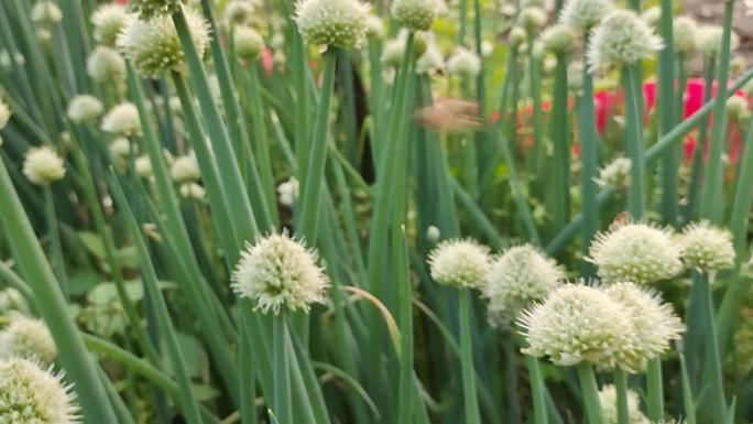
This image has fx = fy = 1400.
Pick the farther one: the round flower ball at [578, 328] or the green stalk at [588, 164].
the green stalk
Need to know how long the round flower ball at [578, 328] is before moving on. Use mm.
48 mm
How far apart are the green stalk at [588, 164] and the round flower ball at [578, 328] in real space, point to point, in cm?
33.2 cm
